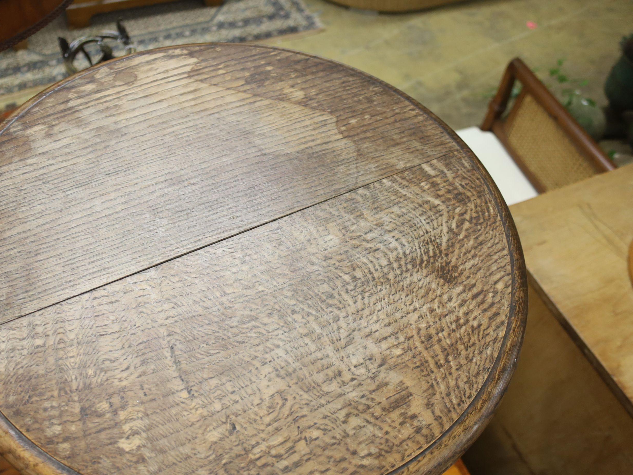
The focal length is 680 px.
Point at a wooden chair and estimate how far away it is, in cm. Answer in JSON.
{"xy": [542, 133], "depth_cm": 190.2}
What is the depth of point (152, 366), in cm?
99.8
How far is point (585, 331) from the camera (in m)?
1.366
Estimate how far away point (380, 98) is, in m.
1.264
